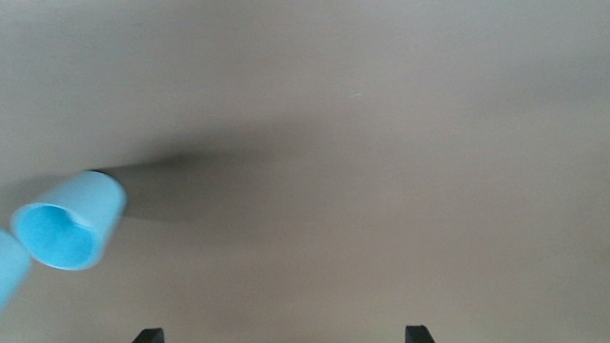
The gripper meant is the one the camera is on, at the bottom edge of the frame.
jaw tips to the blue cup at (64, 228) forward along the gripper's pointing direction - 9.6 inches
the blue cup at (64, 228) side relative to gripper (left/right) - Left
